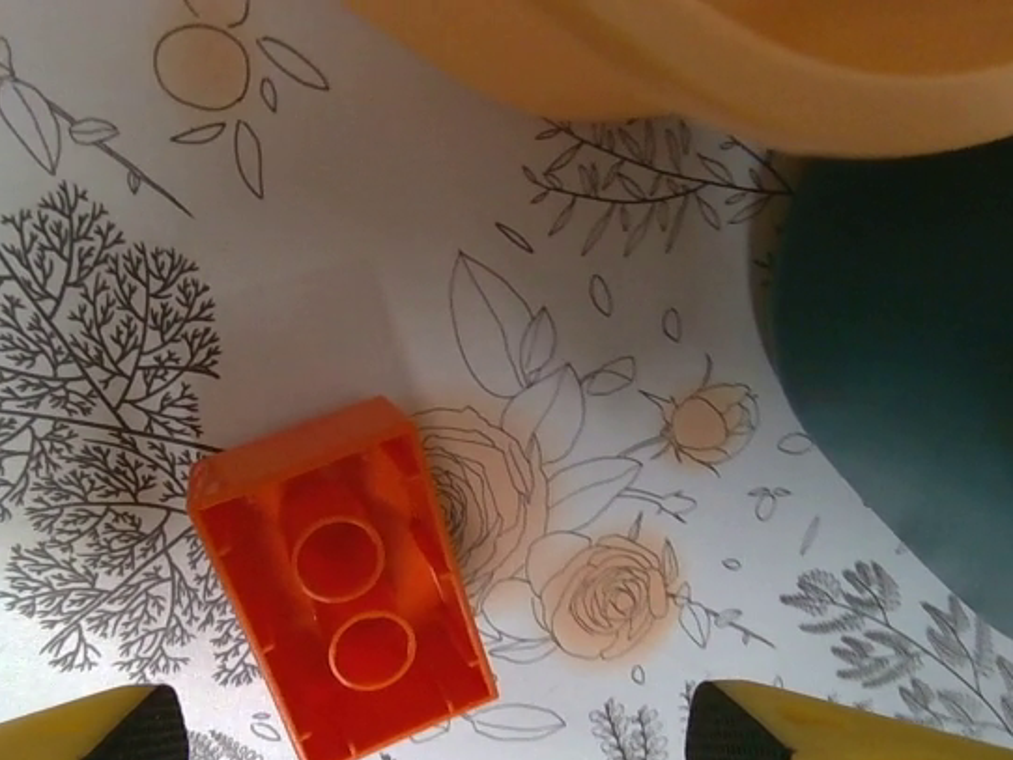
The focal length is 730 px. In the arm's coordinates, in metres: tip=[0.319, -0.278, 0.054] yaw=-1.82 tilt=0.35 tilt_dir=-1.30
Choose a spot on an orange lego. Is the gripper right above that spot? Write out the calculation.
Orange lego: at (316, 521)
Spot straight below the gripper: (398, 646)
Offset right in the picture ≈ -0.011 m
Offset up in the picture ≈ 0.022 m
Picture right, in the arm's axes = (cos(yaw), sin(yaw)) = (cos(-1.82), sin(-1.82)) = (-0.247, -0.969)
Picture up, in the arm's axes = (-sin(yaw), cos(yaw)) = (0.969, -0.247)
Move = offset right × picture right + offset up × picture up = -0.011 × (-0.247, -0.969) + 0.022 × (0.969, -0.247) = (0.024, 0.005) m
Target = tip + move = (0.319, -0.278) + (0.024, 0.005) = (0.343, -0.273) m
Length of the move = √(0.024² + 0.005²) = 0.025 m
Lined up (within 0.02 m)? 0.025 ≥ 0.02, so no
